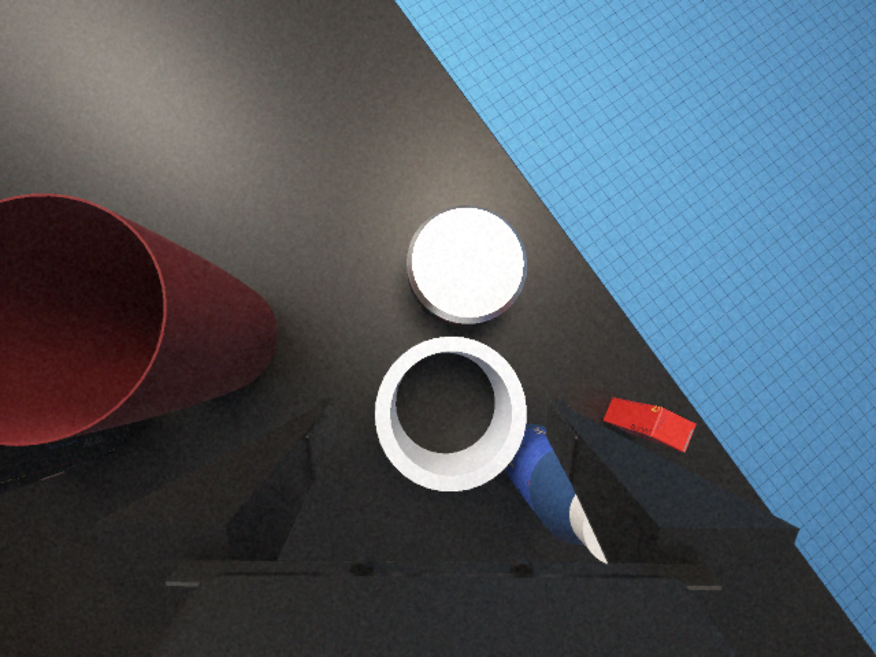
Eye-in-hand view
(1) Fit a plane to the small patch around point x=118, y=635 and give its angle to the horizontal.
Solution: 0 deg
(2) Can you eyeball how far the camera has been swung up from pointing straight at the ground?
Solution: 6 deg
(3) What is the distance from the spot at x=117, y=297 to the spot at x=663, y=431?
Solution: 35.0 cm
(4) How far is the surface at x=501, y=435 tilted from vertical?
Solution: 1 deg
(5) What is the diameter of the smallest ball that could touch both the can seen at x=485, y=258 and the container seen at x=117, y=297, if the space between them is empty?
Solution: 10.1 cm
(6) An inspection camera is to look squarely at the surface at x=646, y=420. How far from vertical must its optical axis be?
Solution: 90 deg
